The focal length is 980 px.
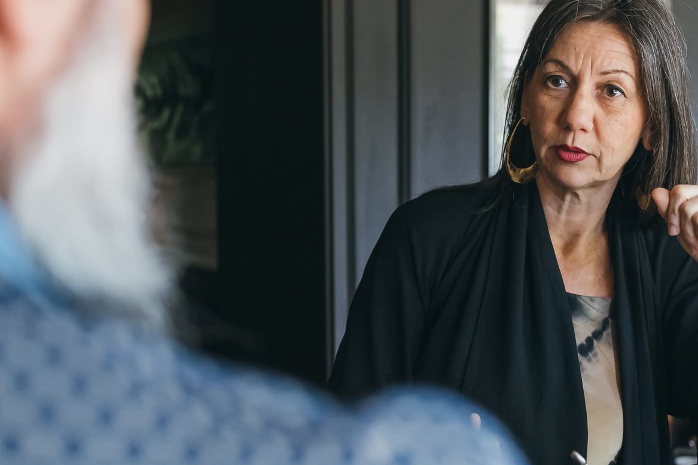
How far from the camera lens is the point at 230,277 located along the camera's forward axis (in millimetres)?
3462

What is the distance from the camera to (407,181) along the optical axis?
299 centimetres

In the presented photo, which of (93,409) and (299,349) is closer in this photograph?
(93,409)

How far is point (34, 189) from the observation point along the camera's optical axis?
0.43m

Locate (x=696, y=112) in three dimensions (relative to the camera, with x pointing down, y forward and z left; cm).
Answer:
(-45, 359, -129)

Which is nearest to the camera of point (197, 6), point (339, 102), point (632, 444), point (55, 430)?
point (55, 430)

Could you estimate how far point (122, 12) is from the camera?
43 cm

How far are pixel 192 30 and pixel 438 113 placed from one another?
2.13m

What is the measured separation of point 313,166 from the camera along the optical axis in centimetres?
294

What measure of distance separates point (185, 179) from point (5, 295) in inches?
183

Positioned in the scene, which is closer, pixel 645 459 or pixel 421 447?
pixel 421 447

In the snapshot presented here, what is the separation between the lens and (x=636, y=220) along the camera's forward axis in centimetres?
196

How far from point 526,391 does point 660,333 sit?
325 mm

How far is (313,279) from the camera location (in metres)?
2.98

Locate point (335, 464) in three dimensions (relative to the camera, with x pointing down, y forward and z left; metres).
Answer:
(0.09, 0.39, 0.01)

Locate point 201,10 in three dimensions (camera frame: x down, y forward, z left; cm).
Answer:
(-106, 472, 71)

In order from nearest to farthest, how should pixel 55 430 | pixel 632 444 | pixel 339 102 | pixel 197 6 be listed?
pixel 55 430 < pixel 632 444 < pixel 339 102 < pixel 197 6

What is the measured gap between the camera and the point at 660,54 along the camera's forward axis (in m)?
1.90

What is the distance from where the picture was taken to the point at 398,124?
9.82 ft

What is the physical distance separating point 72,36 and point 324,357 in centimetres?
259

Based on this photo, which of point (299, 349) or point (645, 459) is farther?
point (299, 349)

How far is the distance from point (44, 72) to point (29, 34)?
0.05ft

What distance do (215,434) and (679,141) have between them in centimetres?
171
